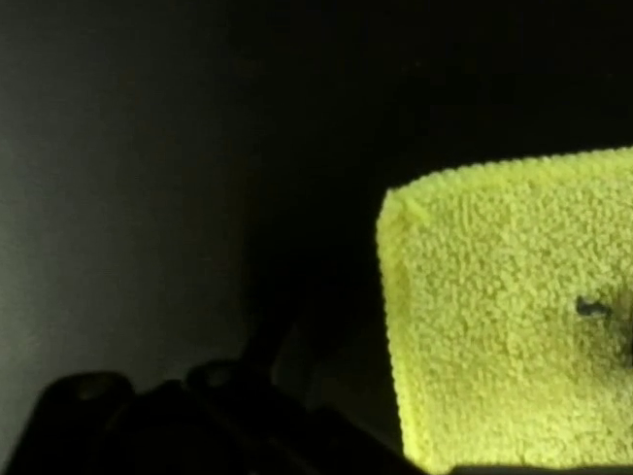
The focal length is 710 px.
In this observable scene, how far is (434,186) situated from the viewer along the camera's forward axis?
0.515 ft

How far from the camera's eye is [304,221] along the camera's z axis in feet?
0.521

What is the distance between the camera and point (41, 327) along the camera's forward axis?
0.163 m

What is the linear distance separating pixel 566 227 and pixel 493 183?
2.0 cm

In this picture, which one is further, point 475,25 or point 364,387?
point 364,387

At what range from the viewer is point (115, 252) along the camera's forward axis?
15.9 centimetres

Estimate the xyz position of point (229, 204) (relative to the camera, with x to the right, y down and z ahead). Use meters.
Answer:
(-0.019, -0.007, 0.157)

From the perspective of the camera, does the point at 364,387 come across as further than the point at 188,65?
Yes

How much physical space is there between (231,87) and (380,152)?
0.035 m

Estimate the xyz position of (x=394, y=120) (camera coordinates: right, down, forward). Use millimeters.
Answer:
(17, -25, 154)

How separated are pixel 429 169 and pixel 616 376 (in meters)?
0.067

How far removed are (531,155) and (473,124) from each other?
15mm

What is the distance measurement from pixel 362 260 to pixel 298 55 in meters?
0.048

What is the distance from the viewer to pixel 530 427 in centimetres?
17.1

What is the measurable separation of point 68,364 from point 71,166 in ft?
0.150

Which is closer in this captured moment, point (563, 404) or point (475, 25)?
point (475, 25)

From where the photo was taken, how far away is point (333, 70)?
0.494 feet

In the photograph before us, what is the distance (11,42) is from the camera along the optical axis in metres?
0.147

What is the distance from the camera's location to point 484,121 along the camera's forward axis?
15.5cm

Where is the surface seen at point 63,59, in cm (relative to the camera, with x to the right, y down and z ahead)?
(-5.2, -3.7, 14.8)

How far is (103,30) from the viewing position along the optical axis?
0.482 ft
